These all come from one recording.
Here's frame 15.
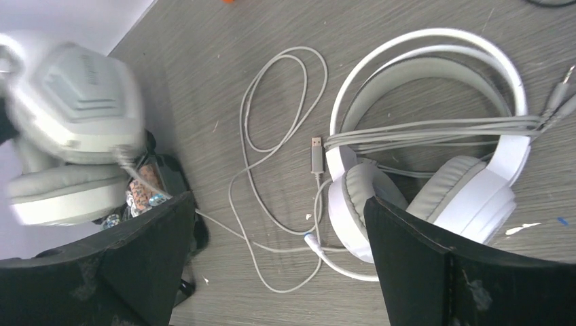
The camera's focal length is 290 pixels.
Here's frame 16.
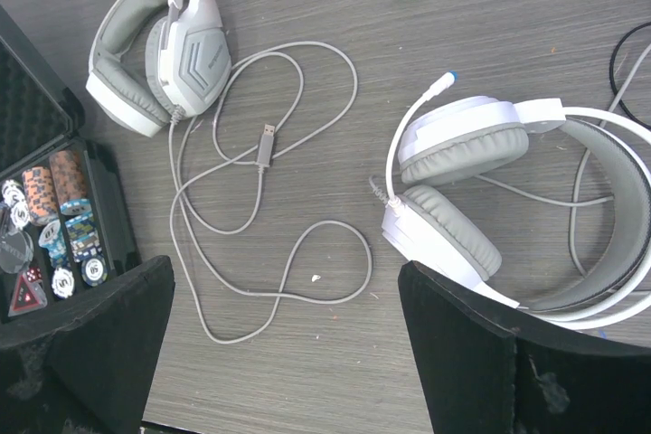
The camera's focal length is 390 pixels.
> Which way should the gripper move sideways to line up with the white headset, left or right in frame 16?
Left.
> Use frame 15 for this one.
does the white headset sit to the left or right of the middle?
Right.
